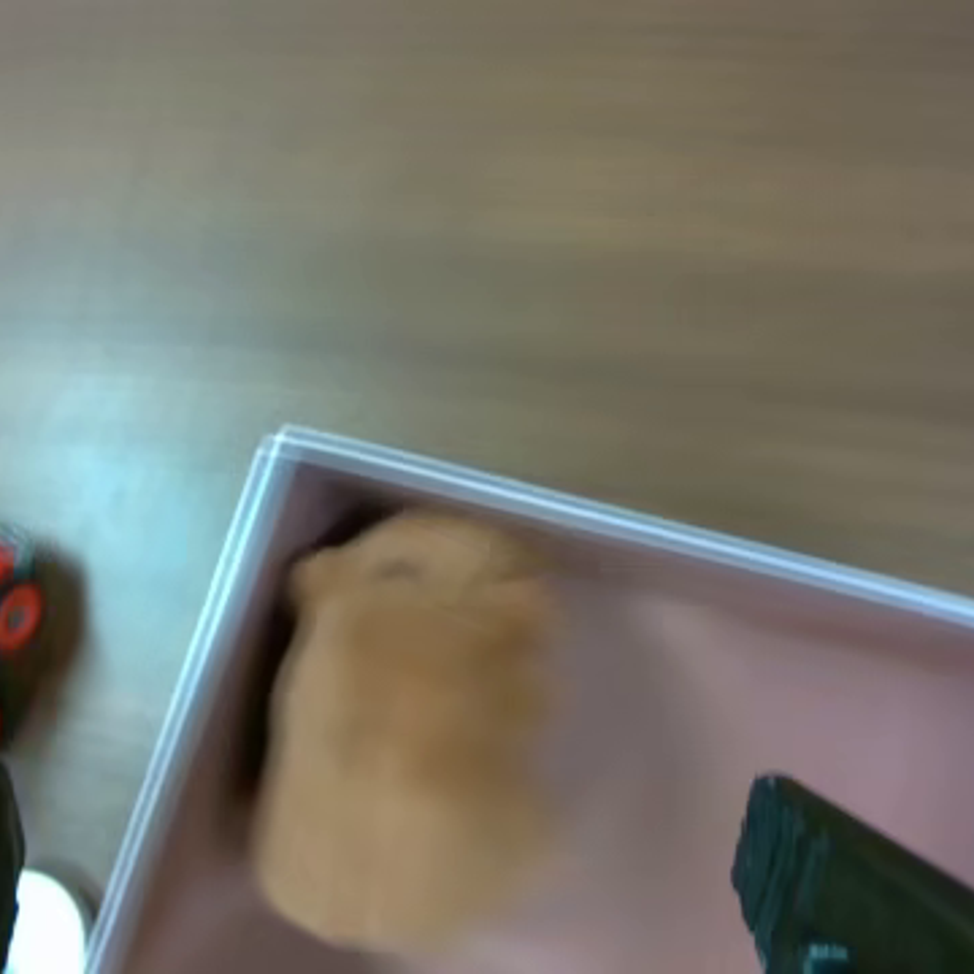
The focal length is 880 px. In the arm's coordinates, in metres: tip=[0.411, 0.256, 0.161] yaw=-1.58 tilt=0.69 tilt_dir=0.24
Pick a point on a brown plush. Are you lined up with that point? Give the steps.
Brown plush: pixel (399, 840)
Spot straight below the gripper: (486, 750)
Error right in the picture ≈ -0.019 m
Error up in the picture ≈ -0.018 m
Picture right, in the arm's axes = (cos(yaw), sin(yaw)) = (cos(-1.58), sin(-1.58)) = (-0.009, -1.000)
Picture up, in the arm's axes = (-sin(yaw), cos(yaw)) = (1.000, -0.009)
Move = error right * picture right + error up * picture up = -0.019 * (-0.009, -1.000) + (-0.018) * (1.000, -0.009) = (-0.018, 0.019) m
New position = tip + move = (0.411, 0.256) + (-0.018, 0.019) = (0.393, 0.275) m
Distance to move = sqrt((-0.018)^2 + 0.019^2) = 0.026 m
Lined up (within 0.02 m)? 0.026 >= 0.02, so no
